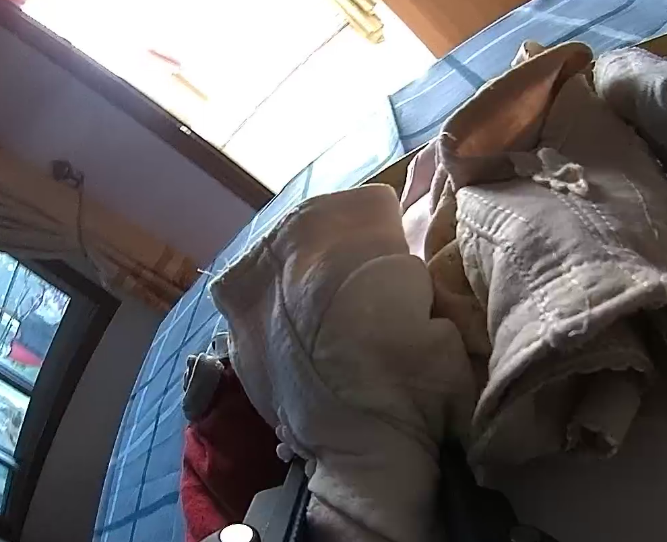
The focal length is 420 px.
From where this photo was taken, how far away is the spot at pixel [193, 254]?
1.258 m
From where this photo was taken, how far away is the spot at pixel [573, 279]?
0.064 m
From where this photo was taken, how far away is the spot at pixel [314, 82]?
2.392 m
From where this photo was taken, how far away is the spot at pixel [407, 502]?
0.074 m
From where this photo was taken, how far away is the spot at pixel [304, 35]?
2.279 m
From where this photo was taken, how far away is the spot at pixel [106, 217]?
1.114 m
